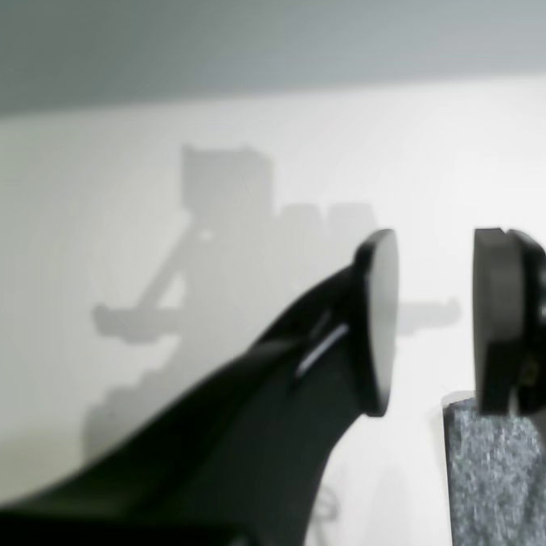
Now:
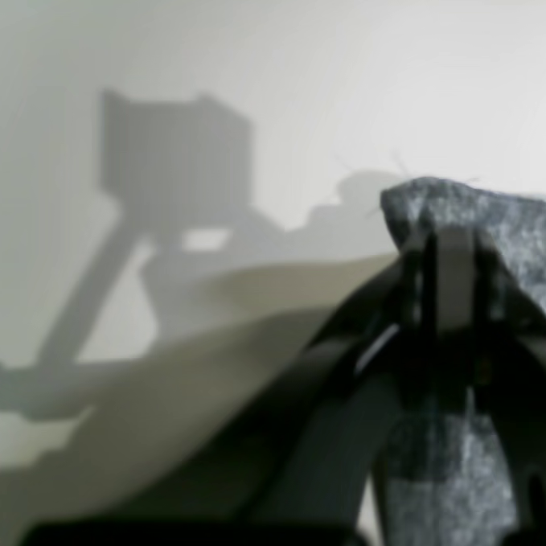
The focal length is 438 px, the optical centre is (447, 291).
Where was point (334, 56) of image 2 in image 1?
[444, 268]
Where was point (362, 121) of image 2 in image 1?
[463, 309]
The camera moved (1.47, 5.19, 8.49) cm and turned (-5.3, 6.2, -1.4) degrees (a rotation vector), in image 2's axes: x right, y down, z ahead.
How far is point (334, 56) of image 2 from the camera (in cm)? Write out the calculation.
In image 1: (444, 268)
Lens distortion: small
With the camera's turn undone = (444, 268) rotated by (5.3, -6.2, 1.4) degrees = (397, 226)
Parallax in y = 226 − 56 = 170 px
Pixels from centre = 226 − 291 = -65 px
Depth = (focal length × move down − pixels from centre × move ahead) / parallax = (438 × 5.19 − (-65) × 8.49) / 170 = (2273.22 − (-551.85)) / 170 = 2825.07 / 170 = 16.6 cm
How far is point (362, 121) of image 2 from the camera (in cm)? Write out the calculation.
In image 1: (463, 309)
Lens distortion: small
With the camera's turn undone = (463, 309) rotated by (5.3, -6.2, 1.4) degrees = (416, 268)
Parallax in y = 268 − 121 = 147 px
Pixels from centre = 268 − 291 = -23 px
Depth = (focal length × move down − pixels from centre × move ahead) / parallax = (438 × 5.19 − (-23) × 8.49) / 147 = (2273.22 − (-195.27)) / 147 = 2468.49 / 147 = 16.8 cm
